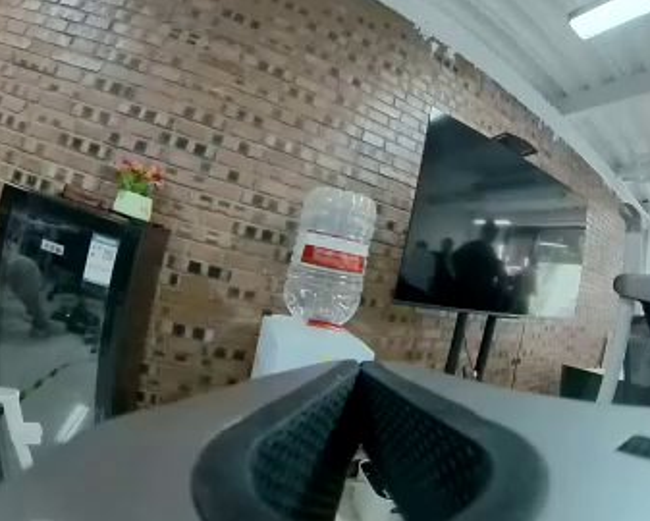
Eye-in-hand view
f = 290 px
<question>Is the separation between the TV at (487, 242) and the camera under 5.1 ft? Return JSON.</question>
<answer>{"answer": true}</answer>
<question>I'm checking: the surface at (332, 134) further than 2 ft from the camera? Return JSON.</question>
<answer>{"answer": true}</answer>
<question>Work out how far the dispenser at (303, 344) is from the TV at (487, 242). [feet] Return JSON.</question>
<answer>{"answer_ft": 2.7}</answer>
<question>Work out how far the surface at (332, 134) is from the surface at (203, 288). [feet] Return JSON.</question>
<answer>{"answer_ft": 2.8}</answer>
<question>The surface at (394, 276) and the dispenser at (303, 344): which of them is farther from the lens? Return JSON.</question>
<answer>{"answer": "surface at (394, 276)"}</answer>
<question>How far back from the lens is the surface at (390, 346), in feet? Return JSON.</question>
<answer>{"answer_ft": 4.8}</answer>
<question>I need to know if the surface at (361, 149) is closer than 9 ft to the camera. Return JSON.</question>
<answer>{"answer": true}</answer>
